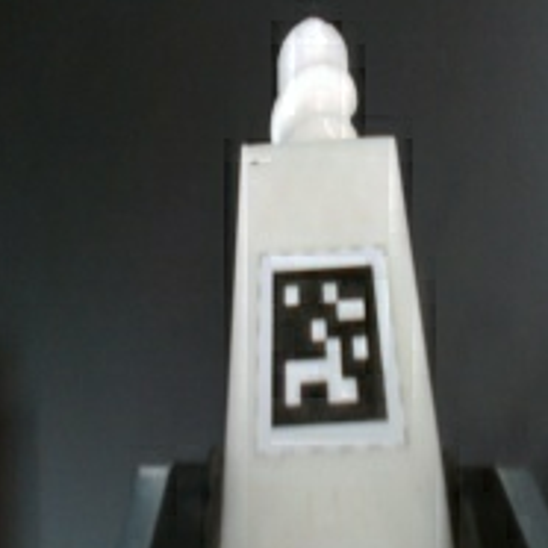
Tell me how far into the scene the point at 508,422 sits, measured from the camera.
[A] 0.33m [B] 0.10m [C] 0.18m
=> C
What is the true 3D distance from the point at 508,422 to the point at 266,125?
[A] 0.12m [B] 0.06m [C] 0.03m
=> A
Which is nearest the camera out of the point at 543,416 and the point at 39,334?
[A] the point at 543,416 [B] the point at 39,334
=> A
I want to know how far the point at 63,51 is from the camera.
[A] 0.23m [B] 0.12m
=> A
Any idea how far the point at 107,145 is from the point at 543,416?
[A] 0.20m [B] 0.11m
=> A
